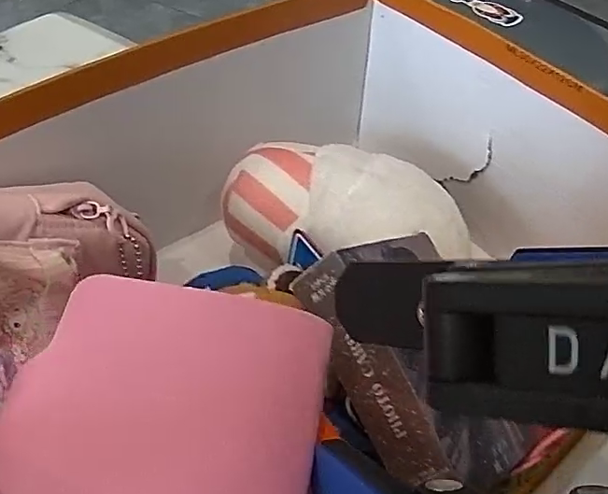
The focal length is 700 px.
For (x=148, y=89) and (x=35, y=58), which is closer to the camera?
(x=148, y=89)

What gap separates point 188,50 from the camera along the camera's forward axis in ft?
0.909

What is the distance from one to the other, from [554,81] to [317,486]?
216 millimetres

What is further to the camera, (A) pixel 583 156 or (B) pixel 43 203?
(A) pixel 583 156

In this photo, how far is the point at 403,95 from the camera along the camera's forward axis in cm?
36.0

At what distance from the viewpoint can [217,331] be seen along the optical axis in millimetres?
163

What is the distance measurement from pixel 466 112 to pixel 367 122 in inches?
2.95

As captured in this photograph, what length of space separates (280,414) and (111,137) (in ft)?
0.539

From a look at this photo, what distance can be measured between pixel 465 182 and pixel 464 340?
256 mm

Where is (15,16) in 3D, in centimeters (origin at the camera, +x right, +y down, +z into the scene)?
(-63.3, -53.9, 143.2)

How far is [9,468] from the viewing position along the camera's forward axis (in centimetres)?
13.1

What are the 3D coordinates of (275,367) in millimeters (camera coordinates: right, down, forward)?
(-6, 27, 158)

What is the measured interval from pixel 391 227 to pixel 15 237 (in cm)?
14.0

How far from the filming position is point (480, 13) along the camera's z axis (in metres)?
0.592

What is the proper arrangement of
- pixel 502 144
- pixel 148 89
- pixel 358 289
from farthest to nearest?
pixel 502 144, pixel 148 89, pixel 358 289

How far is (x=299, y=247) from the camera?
10.86 inches

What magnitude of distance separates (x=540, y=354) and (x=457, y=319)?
1.5 centimetres

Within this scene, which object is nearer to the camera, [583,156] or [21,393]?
[21,393]

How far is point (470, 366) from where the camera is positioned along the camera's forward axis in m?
0.108

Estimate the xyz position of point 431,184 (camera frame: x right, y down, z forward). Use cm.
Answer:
(5.6, -2.7, 29.9)

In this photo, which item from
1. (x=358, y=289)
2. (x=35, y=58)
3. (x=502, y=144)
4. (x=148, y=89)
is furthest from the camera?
(x=35, y=58)

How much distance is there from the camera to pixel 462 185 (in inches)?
13.98

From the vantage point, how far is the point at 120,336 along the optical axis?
0.520 ft
